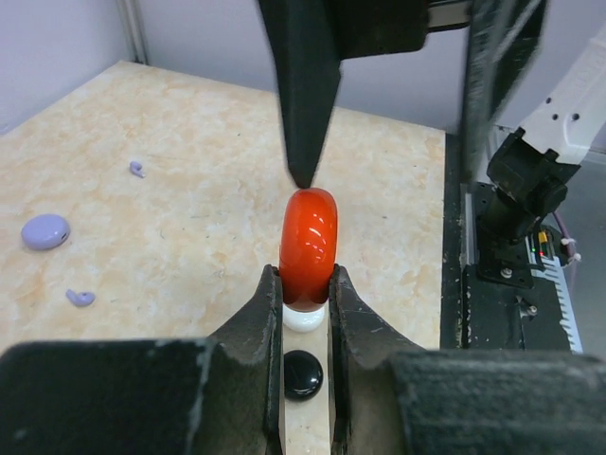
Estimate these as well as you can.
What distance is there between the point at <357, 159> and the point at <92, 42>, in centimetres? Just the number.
57.3
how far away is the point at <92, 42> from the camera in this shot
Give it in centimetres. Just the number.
71.9
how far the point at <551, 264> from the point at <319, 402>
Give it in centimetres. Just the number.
37.1
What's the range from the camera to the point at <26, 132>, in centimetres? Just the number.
59.9
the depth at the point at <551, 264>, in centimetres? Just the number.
49.9
